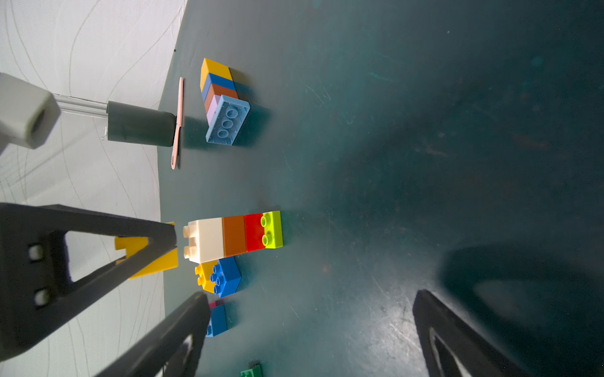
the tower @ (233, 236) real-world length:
8cm
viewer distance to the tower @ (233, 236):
19cm
